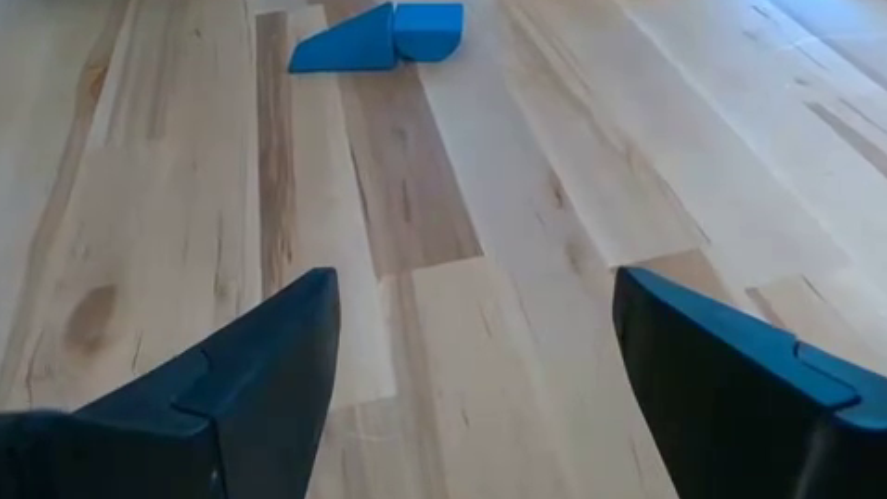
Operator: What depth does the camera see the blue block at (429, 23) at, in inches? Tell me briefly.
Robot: From the lens, the blue block at (429, 23) is about 12.9 inches away.
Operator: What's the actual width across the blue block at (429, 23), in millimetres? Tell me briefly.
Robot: For the blue block at (429, 23), the width is 36 millimetres.
